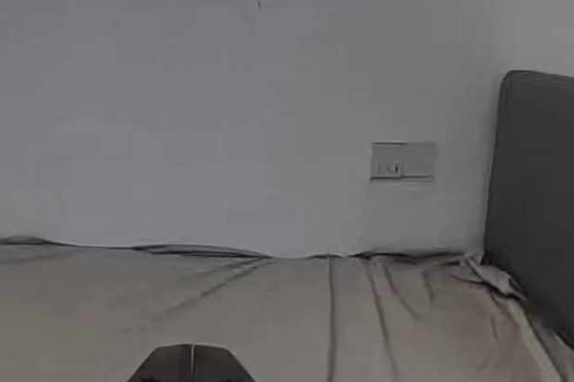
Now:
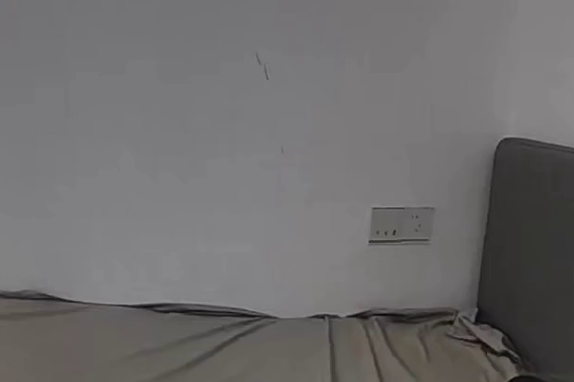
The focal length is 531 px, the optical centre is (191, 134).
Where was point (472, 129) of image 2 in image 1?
[478, 64]
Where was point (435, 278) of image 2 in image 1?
[440, 218]
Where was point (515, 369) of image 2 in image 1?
[523, 312]
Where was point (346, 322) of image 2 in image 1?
[347, 262]
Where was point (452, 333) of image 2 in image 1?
[457, 274]
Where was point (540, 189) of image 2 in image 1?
[544, 121]
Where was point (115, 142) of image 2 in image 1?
[105, 80]
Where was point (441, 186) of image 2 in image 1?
[445, 121]
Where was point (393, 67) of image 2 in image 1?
out of view
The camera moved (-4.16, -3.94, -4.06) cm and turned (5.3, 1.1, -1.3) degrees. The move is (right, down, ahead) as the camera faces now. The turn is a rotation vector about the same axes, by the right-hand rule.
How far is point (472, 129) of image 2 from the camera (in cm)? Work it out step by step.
In image 1: (478, 64)
Lens distortion: too large to triangulate
Estimated depth ≈ 129.4 cm
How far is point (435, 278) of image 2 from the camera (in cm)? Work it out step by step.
In image 1: (440, 218)
Lens distortion: too large to triangulate
Estimated depth ≈ 133.9 cm
